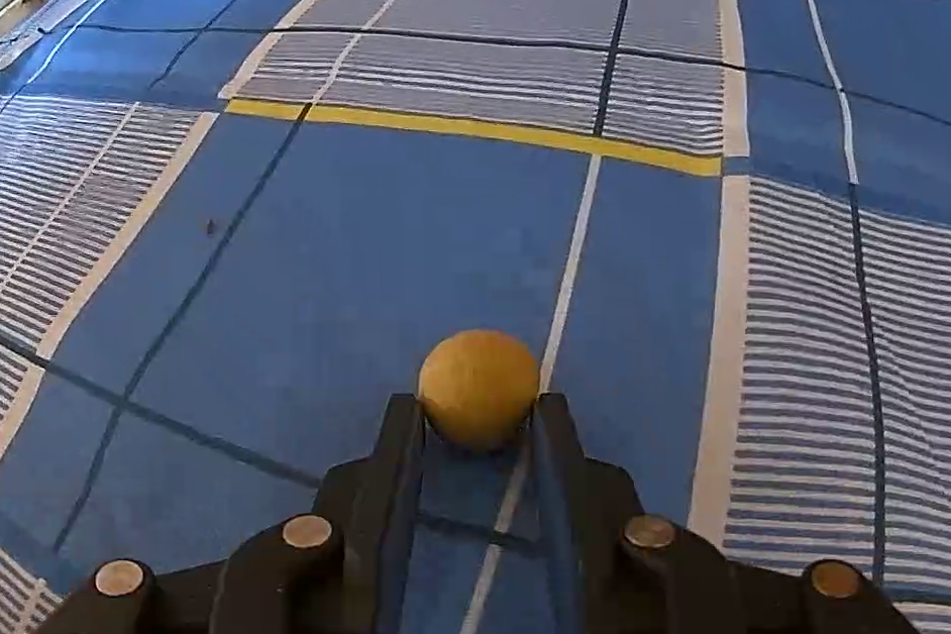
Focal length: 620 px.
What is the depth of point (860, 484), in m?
0.104
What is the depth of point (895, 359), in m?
0.121
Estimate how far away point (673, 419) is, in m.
0.122
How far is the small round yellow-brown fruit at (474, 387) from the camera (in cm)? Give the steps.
Physical span ≈ 2.3 cm
Opposite edges: (443, 435), (510, 335)
Span in pixels = √((510 - 443)² + (435 - 335)²) = 120 px
Distance from the camera = focal length × physical span / span in pixels = 620 × 2.3 / 120 = 11.9 cm
